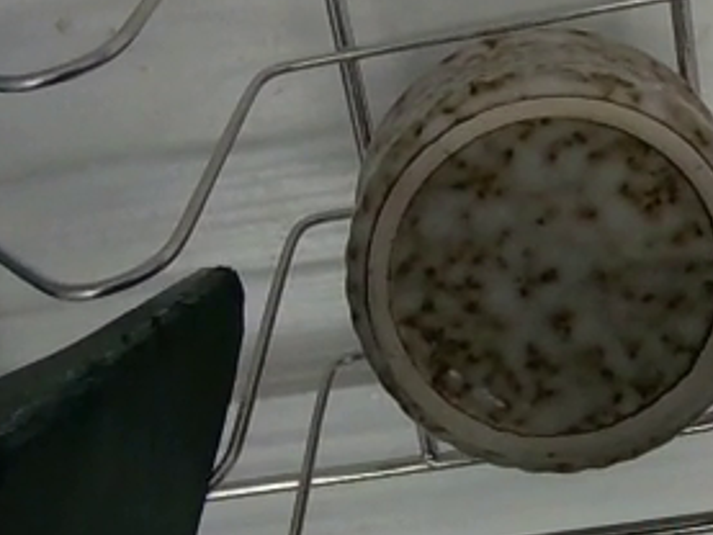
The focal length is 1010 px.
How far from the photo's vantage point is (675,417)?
0.501ft

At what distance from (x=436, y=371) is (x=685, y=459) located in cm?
10.2

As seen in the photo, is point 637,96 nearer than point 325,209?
Yes

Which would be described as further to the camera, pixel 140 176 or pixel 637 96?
pixel 140 176

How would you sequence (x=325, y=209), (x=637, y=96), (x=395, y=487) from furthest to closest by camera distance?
(x=395, y=487) > (x=325, y=209) > (x=637, y=96)

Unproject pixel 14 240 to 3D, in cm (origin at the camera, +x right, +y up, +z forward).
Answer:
(-7.4, 0.7, 23.7)

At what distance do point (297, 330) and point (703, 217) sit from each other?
0.11m

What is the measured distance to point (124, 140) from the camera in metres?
0.22

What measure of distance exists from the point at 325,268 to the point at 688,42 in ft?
0.30

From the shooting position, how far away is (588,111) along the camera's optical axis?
140mm

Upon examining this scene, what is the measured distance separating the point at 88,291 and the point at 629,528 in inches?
5.36

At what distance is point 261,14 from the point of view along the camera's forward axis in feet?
0.68

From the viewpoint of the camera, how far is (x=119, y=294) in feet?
0.78

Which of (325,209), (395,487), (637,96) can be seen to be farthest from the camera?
(395,487)

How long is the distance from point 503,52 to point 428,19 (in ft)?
0.17

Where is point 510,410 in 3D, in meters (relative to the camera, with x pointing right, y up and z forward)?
(0.024, -0.022, 0.156)

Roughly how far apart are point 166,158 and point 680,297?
0.398ft

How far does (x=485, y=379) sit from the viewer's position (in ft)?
0.51

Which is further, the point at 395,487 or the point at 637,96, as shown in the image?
the point at 395,487

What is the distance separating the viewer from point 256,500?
252 millimetres

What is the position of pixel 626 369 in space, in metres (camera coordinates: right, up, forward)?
(0.041, -0.016, 0.151)

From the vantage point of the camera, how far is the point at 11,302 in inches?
9.55

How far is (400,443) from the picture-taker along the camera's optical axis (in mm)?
240
